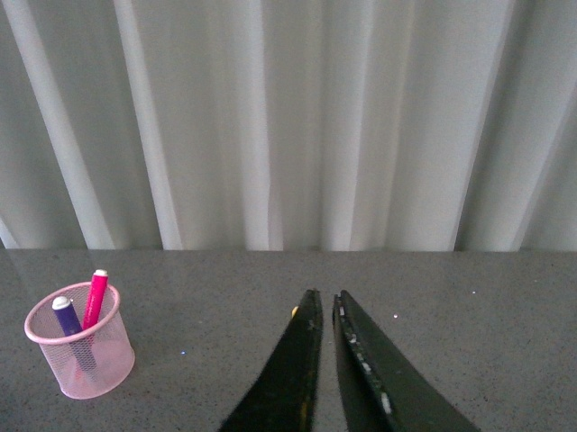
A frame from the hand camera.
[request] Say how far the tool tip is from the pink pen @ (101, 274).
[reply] 14.2 inches.
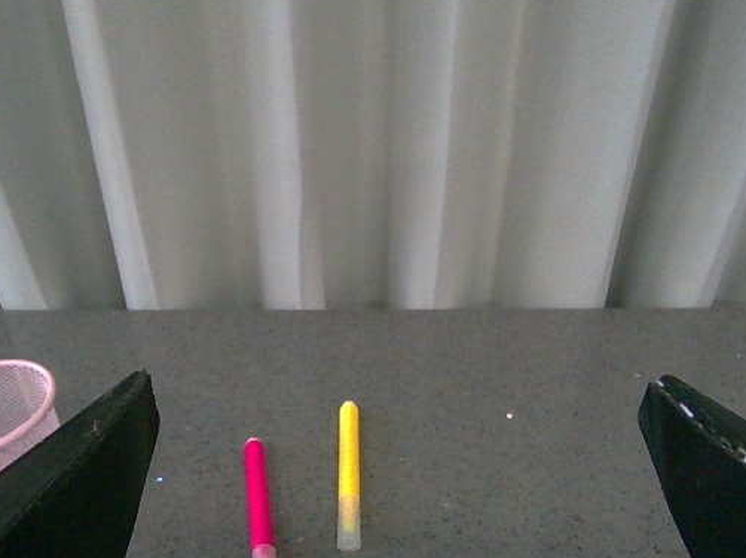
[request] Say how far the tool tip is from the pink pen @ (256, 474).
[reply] 14.2 inches.
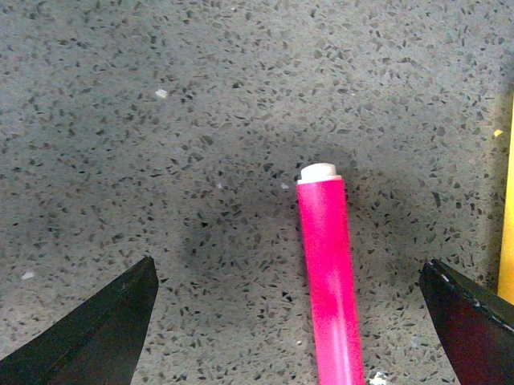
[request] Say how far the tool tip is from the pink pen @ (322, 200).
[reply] 1.0 inches.
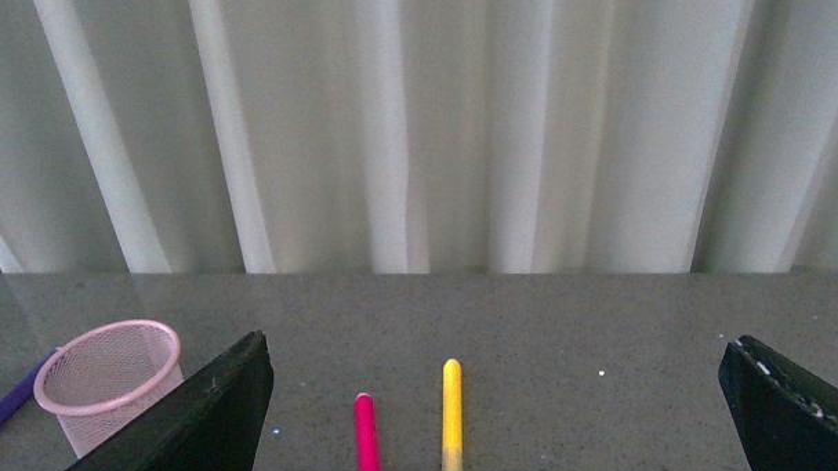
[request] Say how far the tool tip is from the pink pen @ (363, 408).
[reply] 14.9 inches.
